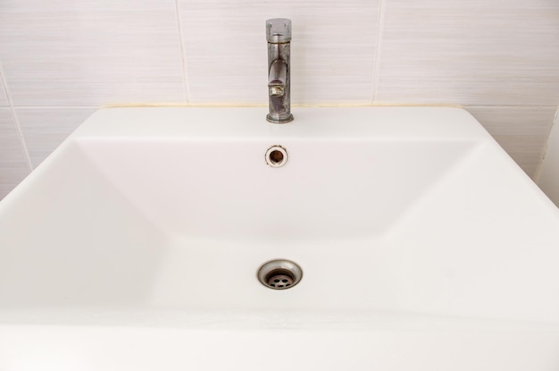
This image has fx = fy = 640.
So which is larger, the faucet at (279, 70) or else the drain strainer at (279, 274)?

the faucet

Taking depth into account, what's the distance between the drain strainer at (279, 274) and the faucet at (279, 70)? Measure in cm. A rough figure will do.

31 centimeters

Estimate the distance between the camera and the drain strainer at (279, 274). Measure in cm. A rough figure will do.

98 centimeters

